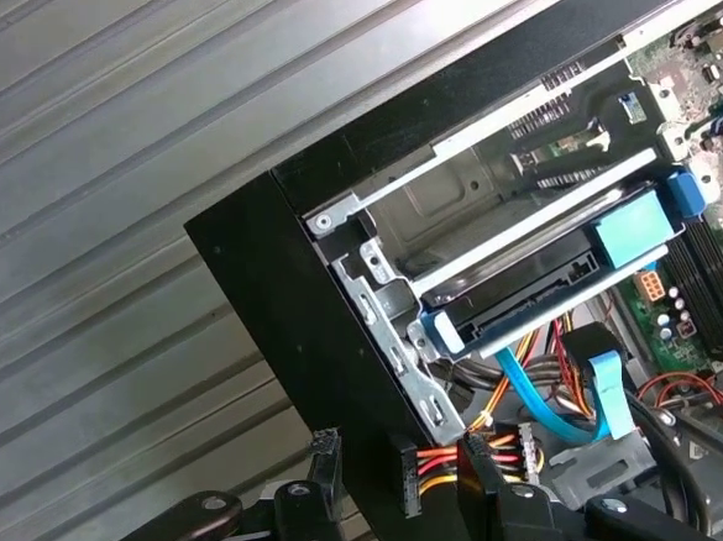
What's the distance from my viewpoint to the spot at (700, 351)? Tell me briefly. 33.9 centimeters or so.
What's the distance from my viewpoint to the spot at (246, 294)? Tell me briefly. 16.9 centimeters or so.
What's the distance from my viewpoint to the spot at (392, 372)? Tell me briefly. 17.7 centimeters or so.
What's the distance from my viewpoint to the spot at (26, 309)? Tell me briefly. 34.5 centimeters or so.
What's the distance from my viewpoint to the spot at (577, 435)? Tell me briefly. 19.2 centimeters or so.
